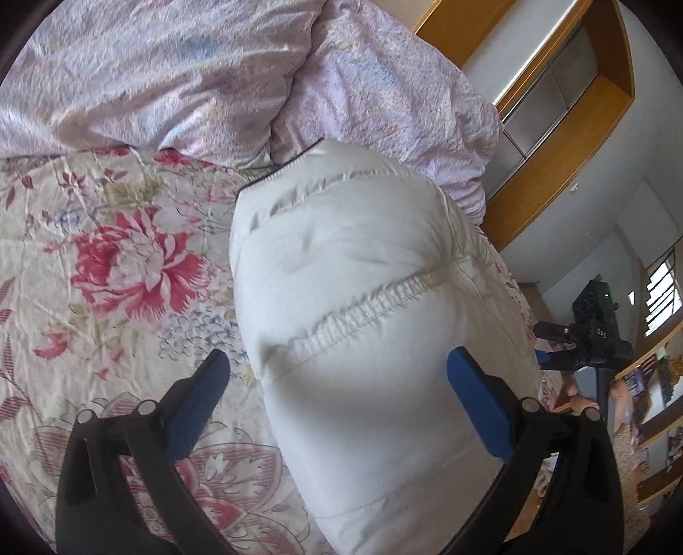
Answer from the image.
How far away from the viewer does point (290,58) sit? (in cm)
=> Roughly 26.0 cm.
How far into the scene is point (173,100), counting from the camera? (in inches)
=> 8.0 in.
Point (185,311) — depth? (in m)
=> Maybe 0.168 m.
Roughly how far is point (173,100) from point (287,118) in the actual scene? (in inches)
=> Estimated: 6.5 in.
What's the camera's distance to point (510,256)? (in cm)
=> It's 166.2 cm away.
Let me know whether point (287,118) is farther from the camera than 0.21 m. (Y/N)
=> Y.
